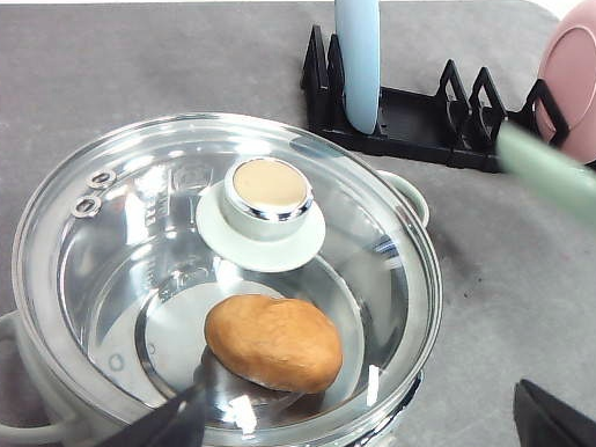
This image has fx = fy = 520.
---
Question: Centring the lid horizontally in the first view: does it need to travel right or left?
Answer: right

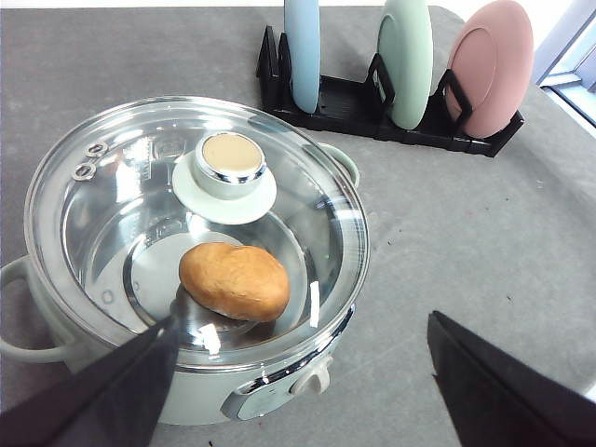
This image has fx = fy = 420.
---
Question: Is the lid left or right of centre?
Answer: left

